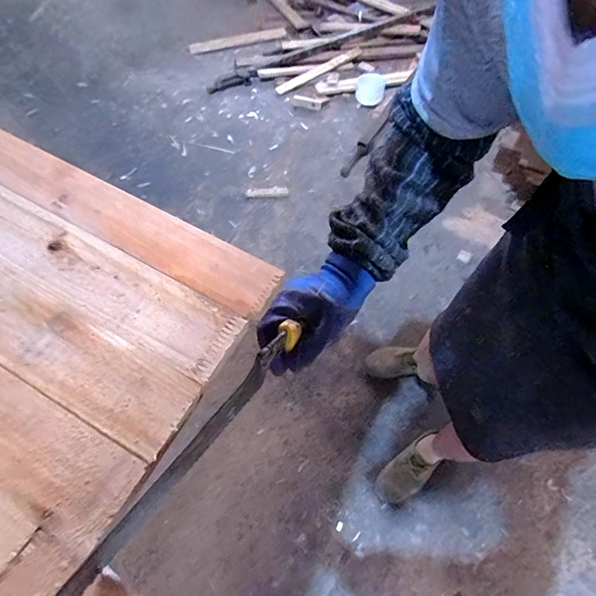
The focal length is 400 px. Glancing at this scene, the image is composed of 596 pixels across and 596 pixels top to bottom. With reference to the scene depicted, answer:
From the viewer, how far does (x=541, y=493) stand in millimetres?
987

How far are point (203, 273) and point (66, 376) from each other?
121 millimetres

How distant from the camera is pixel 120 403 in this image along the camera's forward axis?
269mm

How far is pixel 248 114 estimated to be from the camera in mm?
1559

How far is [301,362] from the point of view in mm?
376

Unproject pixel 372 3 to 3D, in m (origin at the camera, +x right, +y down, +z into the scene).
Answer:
(0.335, -1.328, 1.784)

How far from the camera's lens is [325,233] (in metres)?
1.342

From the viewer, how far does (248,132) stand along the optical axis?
153.2 cm

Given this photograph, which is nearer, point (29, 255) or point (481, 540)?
point (29, 255)

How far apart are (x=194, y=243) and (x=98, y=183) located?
11.2cm

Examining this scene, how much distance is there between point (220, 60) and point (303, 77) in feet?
1.135

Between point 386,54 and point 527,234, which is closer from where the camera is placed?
point 527,234

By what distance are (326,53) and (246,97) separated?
1.295 feet

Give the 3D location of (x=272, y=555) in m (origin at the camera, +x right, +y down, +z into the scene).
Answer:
(-0.061, 0.610, 0.936)

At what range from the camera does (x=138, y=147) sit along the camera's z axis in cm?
146.3

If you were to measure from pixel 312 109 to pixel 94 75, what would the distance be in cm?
87.3

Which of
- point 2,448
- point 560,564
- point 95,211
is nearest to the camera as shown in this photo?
point 2,448

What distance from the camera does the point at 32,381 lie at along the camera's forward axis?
27.5 cm

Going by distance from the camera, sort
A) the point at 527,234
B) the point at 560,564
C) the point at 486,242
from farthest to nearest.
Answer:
the point at 486,242, the point at 560,564, the point at 527,234

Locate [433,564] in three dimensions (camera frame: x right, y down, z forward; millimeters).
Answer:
(314, 618, 920)

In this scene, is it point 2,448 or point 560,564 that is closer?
point 2,448

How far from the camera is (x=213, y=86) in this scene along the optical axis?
158.1 centimetres

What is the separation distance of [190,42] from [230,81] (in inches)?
10.00
